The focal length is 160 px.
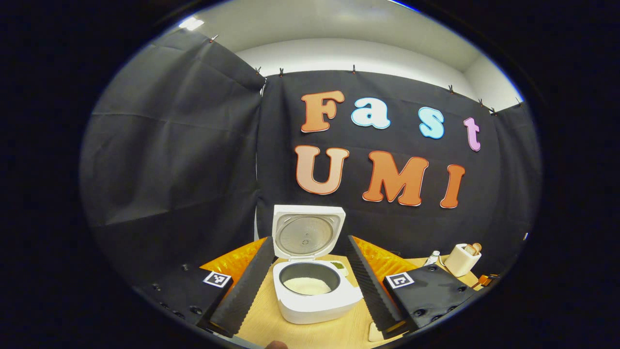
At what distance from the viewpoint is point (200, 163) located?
546mm

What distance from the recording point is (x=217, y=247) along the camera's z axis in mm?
655

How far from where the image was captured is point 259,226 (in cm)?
97.9

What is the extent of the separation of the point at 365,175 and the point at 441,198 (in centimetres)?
52.4

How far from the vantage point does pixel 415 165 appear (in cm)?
70.5

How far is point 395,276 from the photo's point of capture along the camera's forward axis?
0.062m

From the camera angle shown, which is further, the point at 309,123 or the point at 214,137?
the point at 309,123

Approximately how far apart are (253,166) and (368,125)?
28.55 inches

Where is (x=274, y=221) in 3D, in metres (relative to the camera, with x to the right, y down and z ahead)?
(-0.092, 0.129, 0.364)

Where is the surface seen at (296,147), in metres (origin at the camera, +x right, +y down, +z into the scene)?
(-0.081, -0.181, 0.848)

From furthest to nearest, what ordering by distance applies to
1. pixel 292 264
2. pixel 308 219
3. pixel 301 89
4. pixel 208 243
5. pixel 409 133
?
pixel 301 89 > pixel 409 133 > pixel 208 243 > pixel 292 264 > pixel 308 219

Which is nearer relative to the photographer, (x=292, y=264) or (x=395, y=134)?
(x=292, y=264)

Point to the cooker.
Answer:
(315, 295)

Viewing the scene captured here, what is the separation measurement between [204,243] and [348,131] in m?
1.003

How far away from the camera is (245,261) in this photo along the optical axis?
9.3cm

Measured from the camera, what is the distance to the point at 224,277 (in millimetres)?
61

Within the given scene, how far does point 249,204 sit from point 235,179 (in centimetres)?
22.2

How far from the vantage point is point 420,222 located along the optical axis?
706 millimetres
